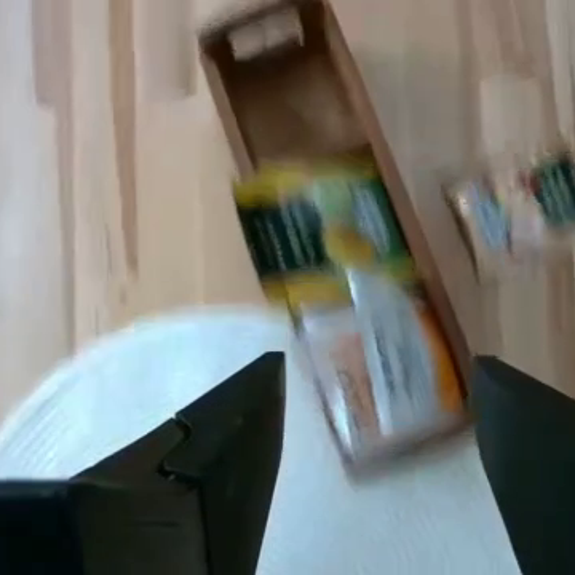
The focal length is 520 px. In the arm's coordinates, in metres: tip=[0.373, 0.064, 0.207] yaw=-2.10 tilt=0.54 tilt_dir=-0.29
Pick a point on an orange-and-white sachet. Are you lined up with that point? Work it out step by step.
Orange-and-white sachet: at (377, 360)
Where the gripper would land: (407, 383)
Error right in the image ~ -0.012 m
Error up in the image ~ 0.010 m
Image right, in the arm's axes = (cos(yaw), sin(yaw)) = (cos(-2.10), sin(-2.10)) = (-0.505, -0.863)
Image up, in the arm's axes = (-sin(yaw), cos(yaw)) = (0.863, -0.505)
Move = error right * image right + error up * image up = -0.012 * (-0.505, -0.863) + 0.010 * (0.863, -0.505) = (0.015, 0.005) m
New position = tip + move = (0.373, 0.064) + (0.015, 0.005) = (0.388, 0.069) m
Length of the move = sqrt(0.015**2 + 0.005**2) = 0.016 m
Lined up (within 0.02 m)? 0.016 < 0.02, so yes
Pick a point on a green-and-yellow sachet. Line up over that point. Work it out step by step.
Green-and-yellow sachet: at (305, 224)
Where the gripper would land: (407, 383)
Error right in the image ~ -0.048 m
Error up in the image ~ 0.078 m
Image right, in the arm's axes = (cos(yaw), sin(yaw)) = (cos(-2.10), sin(-2.10)) = (-0.505, -0.863)
Image up, in the arm's axes = (-sin(yaw), cos(yaw)) = (0.863, -0.505)
Move = error right * image right + error up * image up = -0.048 * (-0.505, -0.863) + 0.078 * (0.863, -0.505) = (0.092, 0.002) m
New position = tip + move = (0.373, 0.064) + (0.092, 0.002) = (0.465, 0.066) m
Length of the move = sqrt(0.092**2 + 0.002**2) = 0.092 m
Already lined up (within 0.02 m)? 0.092 >= 0.02, so no
